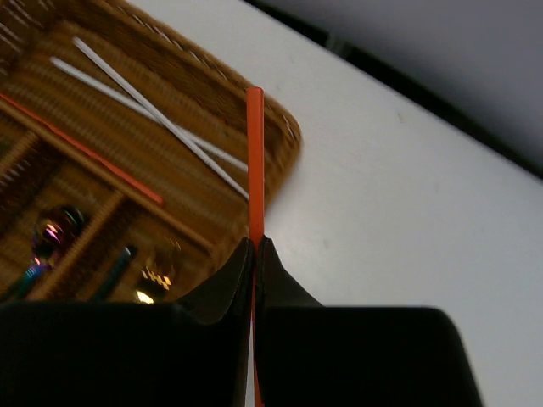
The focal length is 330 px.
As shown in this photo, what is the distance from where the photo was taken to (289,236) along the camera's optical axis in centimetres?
31.8

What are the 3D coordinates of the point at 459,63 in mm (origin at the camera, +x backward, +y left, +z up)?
(-304, -173, 134)

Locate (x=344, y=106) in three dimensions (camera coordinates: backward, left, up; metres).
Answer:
(-0.344, -0.076, 0.106)

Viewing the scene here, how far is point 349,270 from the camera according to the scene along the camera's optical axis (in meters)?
0.32

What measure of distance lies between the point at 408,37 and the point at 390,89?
0.05 m

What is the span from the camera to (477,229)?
1.097 ft

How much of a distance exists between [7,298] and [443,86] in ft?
1.49

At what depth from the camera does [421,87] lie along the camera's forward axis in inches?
14.13

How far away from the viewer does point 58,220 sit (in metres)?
0.27

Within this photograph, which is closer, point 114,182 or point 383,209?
point 114,182

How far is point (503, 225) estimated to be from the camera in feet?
1.11

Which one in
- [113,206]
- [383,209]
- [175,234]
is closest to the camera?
[113,206]

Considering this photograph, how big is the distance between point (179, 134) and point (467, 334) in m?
0.33

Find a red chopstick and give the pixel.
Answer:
[86, 152]

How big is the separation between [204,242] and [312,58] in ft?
0.74

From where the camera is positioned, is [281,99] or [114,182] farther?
[281,99]

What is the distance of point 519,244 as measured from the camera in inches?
13.20

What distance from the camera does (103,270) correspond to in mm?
290
